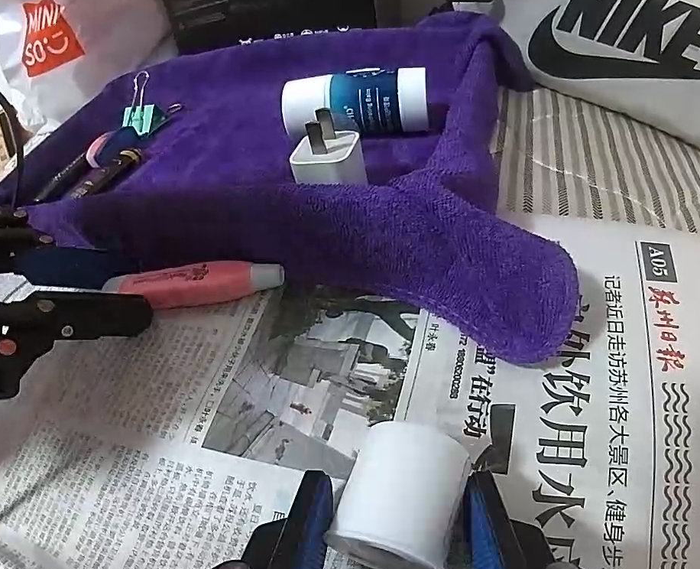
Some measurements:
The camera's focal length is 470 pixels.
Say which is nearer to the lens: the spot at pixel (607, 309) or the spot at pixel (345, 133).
The spot at pixel (607, 309)
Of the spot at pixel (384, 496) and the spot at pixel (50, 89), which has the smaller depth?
The spot at pixel (384, 496)
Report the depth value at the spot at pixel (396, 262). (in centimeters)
Approximately 15.9 centimeters
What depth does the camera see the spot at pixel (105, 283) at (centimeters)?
Approximately 19.9 centimeters
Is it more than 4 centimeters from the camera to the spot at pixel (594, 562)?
Yes
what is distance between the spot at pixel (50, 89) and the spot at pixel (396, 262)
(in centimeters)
Approximately 46.4 centimeters
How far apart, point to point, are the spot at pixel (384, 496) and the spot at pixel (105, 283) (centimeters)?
Approximately 16.7 centimeters
